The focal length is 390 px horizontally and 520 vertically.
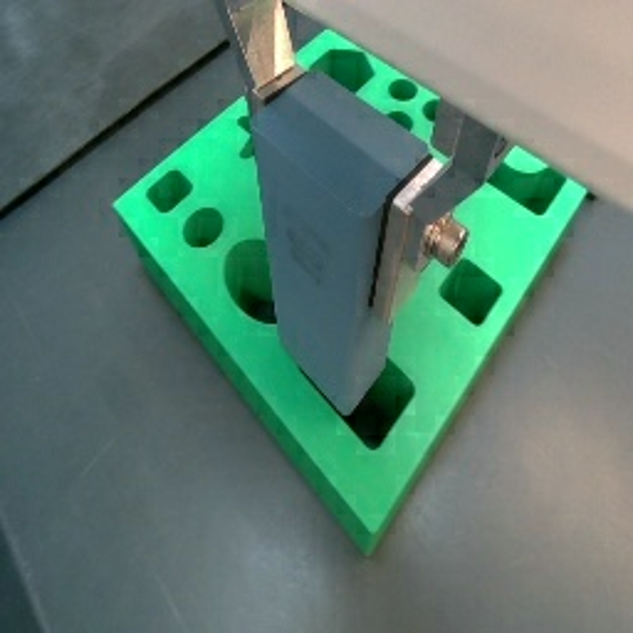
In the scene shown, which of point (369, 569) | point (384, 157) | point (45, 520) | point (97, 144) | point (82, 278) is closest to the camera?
point (384, 157)

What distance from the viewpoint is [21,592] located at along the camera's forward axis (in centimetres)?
20.6

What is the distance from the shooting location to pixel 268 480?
0.226 m

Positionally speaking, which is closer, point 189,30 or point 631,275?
point 631,275

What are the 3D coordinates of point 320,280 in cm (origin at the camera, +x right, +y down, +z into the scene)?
(0.4, -1.0, 13.8)

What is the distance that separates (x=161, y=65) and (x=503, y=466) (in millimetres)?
407

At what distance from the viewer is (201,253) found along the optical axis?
239 millimetres

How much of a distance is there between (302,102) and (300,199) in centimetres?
2.6

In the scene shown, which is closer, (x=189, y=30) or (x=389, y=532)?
(x=389, y=532)

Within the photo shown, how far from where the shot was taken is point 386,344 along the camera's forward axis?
0.566 feet

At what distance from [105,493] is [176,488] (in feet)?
0.144

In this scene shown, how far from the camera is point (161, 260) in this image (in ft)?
0.781

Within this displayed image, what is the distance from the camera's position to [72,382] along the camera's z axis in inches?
10.38

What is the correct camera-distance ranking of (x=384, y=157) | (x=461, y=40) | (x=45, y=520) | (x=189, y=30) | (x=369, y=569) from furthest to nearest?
(x=189, y=30) → (x=45, y=520) → (x=369, y=569) → (x=384, y=157) → (x=461, y=40)

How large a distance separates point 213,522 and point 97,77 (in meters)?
0.332

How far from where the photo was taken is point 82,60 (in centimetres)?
35.8

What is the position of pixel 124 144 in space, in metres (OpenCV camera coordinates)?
(-0.177, -0.126, 0.369)

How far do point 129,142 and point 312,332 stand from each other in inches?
11.88

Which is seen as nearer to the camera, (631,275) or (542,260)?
(542,260)

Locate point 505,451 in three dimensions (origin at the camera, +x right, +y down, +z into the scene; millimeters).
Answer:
(114, 57, 223)

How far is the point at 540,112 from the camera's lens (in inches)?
2.39

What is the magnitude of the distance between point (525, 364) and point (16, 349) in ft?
1.154

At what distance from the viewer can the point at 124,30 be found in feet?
1.225
